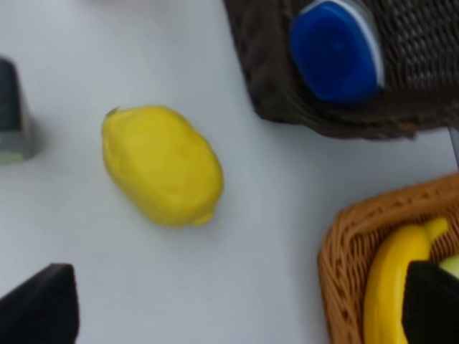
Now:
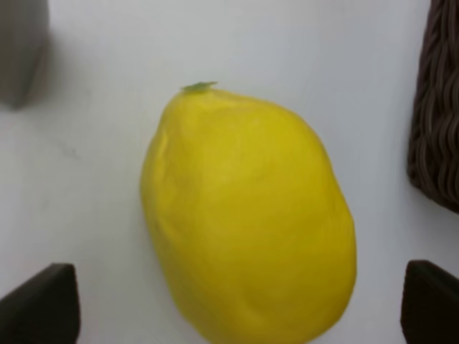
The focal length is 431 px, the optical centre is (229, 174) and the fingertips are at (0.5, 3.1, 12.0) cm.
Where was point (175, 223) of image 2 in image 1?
[124, 172]
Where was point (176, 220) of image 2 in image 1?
[124, 170]
